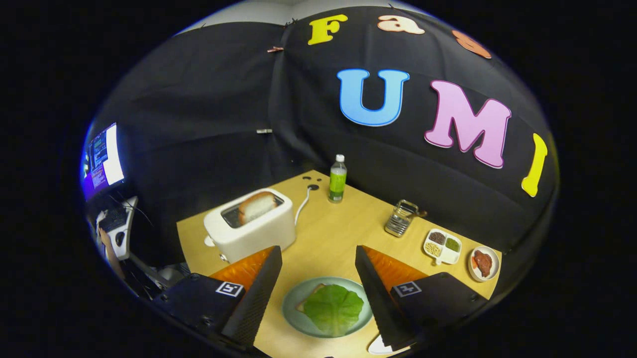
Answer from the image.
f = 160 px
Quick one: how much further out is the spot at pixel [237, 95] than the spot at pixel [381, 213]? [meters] 0.132 m
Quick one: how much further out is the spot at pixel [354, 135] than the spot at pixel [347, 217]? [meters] 0.133 m
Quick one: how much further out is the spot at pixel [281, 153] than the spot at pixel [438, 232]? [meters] 0.570 m
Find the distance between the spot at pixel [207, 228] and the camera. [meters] 0.261 m
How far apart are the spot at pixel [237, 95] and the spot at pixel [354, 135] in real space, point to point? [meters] 0.729 m
